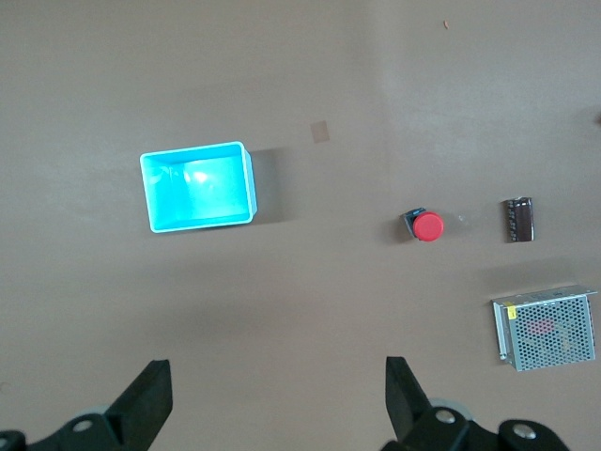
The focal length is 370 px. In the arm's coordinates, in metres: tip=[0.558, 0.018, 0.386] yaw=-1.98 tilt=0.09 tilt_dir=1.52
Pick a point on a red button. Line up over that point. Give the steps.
Red button: pixel (428, 225)
Where the gripper would land: (318, 239)
Offset right in the image ~ 0.146 m
Offset up in the image ~ 0.028 m
Image right, in the arm's axes = (cos(yaw), sin(yaw)) = (cos(-1.98), sin(-1.98)) = (-0.398, -0.917)
Image up, in the arm's axes = (-sin(yaw), cos(yaw)) = (0.917, -0.398)
Move = offset right * image right + offset up * image up = 0.146 * (-0.398, -0.917) + 0.028 * (0.917, -0.398) = (-0.032, -0.145) m
Target = tip + move = (0.558, 0.018) + (-0.032, -0.145) = (0.526, -0.127) m
Length of the move = sqrt((-0.032)**2 + (-0.145)**2) = 0.148 m
Lined up before moving (within 0.02 m)? 0.148 >= 0.02, so no
